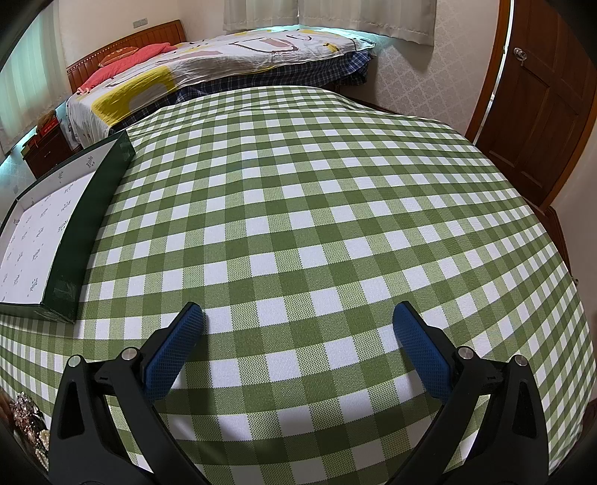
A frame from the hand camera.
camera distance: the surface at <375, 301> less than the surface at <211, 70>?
yes
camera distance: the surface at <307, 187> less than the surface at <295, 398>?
no
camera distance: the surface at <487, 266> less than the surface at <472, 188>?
yes
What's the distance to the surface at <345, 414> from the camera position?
8.3 cm
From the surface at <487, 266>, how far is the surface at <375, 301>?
10.1 cm
